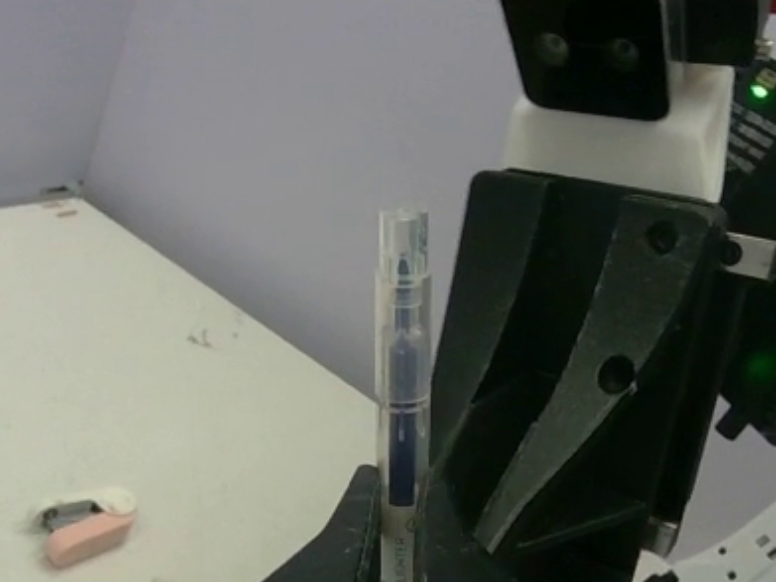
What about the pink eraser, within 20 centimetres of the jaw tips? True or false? False
